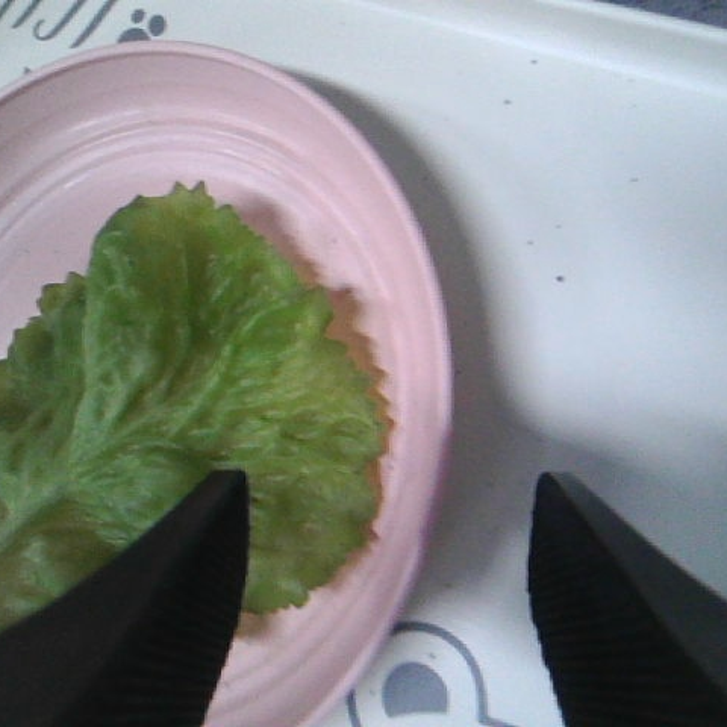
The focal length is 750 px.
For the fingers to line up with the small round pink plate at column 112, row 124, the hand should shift 8.8 centimeters to the left.
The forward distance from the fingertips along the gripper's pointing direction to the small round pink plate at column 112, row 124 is 15.1 centimeters.
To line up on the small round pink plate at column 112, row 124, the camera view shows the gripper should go up.
